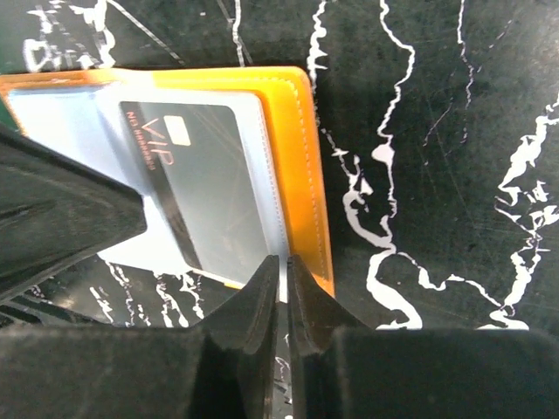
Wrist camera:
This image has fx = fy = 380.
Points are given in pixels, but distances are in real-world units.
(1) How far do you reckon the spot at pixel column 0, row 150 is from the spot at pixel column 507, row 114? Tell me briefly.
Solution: 0.144 meters or so.
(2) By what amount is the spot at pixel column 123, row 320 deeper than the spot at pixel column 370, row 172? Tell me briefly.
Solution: 0.164 meters.
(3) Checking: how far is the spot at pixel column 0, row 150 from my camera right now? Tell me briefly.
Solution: 0.110 meters or so.
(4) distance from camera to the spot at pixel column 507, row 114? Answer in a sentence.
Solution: The depth is 0.103 meters.
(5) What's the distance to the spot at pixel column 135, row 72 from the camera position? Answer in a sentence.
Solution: I'd estimate 0.142 meters.
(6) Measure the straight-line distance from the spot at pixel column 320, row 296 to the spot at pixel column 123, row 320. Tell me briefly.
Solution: ~0.245 meters
